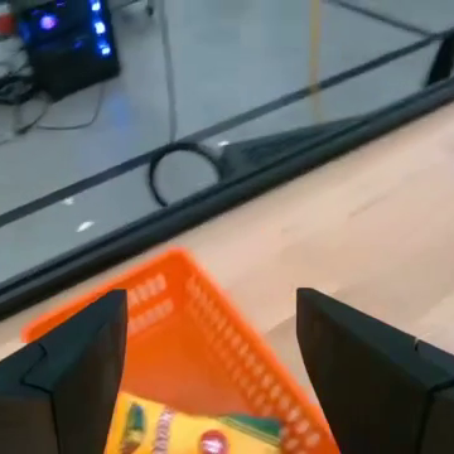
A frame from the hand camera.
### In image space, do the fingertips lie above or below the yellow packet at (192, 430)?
above

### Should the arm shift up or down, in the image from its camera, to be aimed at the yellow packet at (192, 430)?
down

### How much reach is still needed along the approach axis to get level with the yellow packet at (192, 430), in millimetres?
72

